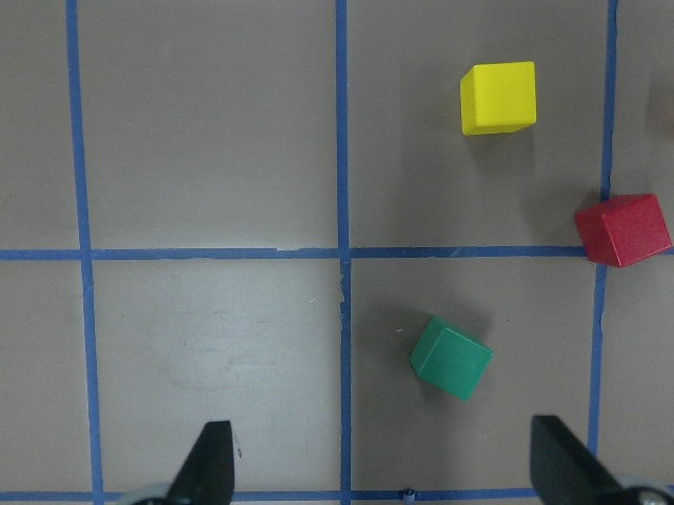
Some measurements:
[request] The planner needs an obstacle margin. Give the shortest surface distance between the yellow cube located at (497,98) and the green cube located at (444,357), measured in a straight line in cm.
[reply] 16 cm.
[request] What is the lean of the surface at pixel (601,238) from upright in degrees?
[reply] 2°.
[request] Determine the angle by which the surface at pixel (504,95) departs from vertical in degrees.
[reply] 89°.
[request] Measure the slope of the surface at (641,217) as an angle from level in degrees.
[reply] 1°.
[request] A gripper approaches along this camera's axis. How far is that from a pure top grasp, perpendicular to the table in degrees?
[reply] 5°.
